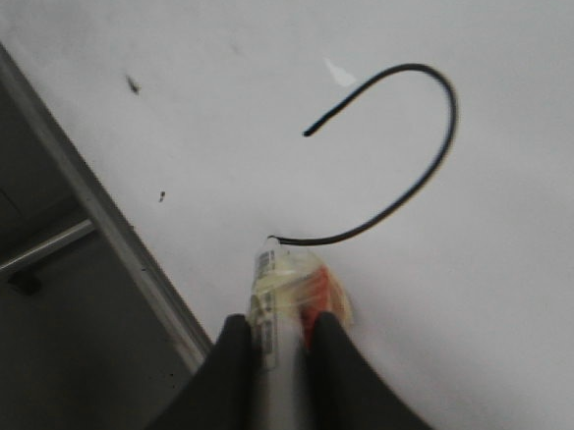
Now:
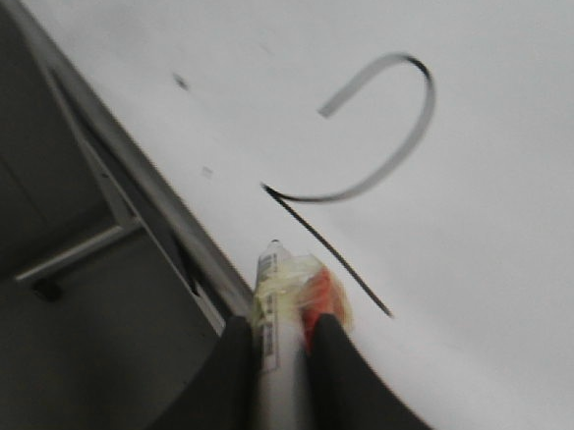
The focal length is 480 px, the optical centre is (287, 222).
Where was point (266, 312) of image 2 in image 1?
moved
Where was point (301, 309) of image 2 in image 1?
moved
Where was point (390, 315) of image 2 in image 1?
hidden
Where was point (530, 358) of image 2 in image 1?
out of view
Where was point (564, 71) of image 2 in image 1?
out of view
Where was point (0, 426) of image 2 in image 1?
out of view
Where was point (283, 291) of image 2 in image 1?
moved
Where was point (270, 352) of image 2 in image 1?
moved
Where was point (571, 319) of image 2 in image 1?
out of view
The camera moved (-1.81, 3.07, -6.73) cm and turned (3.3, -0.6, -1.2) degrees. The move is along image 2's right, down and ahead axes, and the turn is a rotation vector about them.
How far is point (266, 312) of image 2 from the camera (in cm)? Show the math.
In image 1: it moved, so can't triangulate
Depth by eye: about 11.5 cm
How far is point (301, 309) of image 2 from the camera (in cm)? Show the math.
In image 1: it moved, so can't triangulate
Depth by eye: about 11.9 cm
